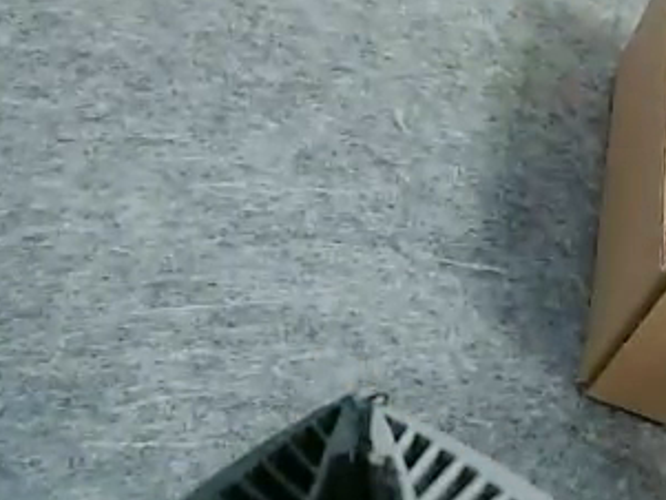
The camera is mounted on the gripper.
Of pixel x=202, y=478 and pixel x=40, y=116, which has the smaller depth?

Pixel x=202, y=478

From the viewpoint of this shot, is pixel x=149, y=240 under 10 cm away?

Nope

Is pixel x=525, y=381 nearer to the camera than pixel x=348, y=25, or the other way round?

Pixel x=525, y=381

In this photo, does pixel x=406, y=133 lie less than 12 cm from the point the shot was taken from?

Nope

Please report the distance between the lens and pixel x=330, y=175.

Approximately 27.7 cm

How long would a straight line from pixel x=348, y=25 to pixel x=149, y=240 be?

Approximately 11.6 cm

